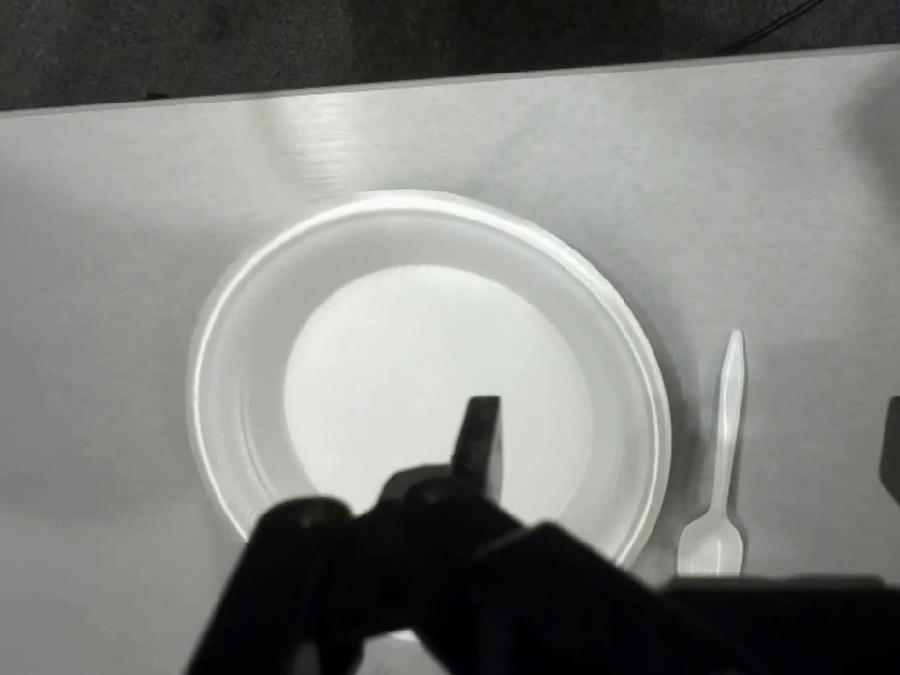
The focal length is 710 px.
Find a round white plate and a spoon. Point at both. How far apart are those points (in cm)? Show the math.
Round white plate: at (414, 304), depth ≈ 32.7 cm
Spoon: at (710, 542), depth ≈ 34.1 cm
Difference across the image ≈ 18.0 cm
Depth difference = 34.1 - 32.7 = 1.4 cm
Total distance = sqrt(difference across the image^2 + depth difference^2) = sqrt(18.0^2 + 1.4^2) = 18.1 cm
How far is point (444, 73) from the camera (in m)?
1.05
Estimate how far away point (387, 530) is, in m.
0.11
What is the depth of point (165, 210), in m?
0.33
